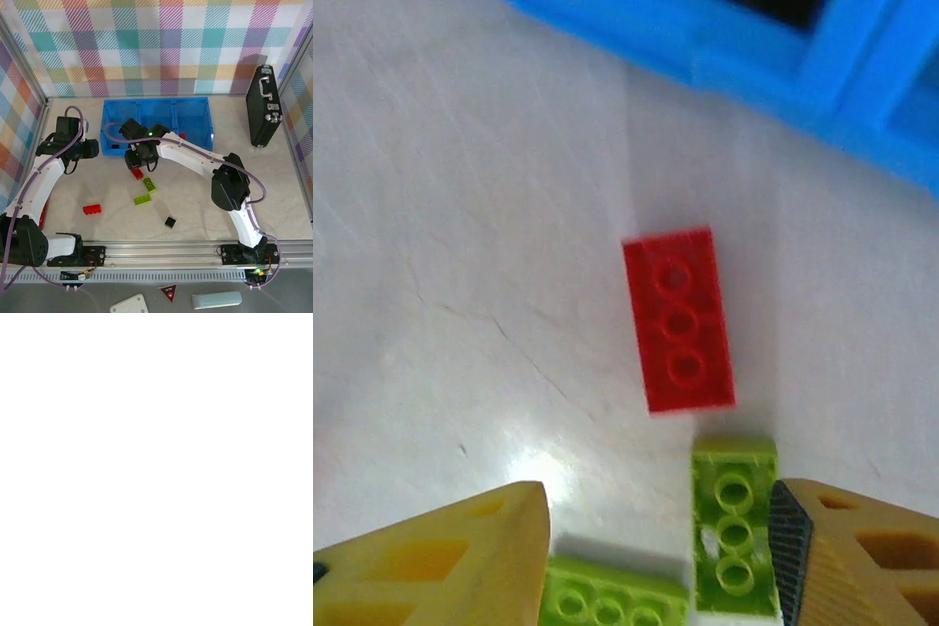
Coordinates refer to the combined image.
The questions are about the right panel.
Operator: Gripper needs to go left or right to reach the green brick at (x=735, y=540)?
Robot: Right.
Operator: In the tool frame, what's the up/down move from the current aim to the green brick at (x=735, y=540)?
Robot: 8.6 centimetres down.
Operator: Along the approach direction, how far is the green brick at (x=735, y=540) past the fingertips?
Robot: 6.5 centimetres.
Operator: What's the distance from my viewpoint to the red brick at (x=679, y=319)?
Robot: 18.3 centimetres.
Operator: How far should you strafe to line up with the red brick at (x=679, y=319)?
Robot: 0.8 centimetres to the right.
